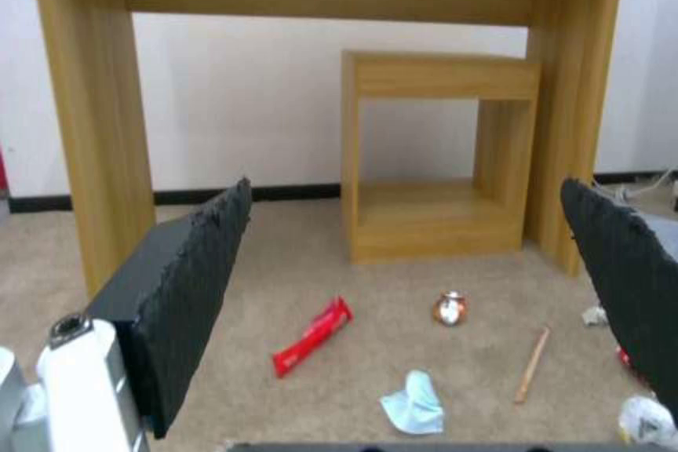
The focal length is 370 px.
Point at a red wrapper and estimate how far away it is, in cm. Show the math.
Location: (336, 315)
Endpoints: (275, 366), (347, 305)
Apparent size = √((347 - 275)² + (366 - 305)²) = 94 px
Actual size ≈ 21.2 cm
Distance = focal length × actual size / apparent size = 370 × 21.2 / 94 = 83.4 cm
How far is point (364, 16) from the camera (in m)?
1.223
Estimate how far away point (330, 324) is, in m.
0.891
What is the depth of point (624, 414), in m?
0.676
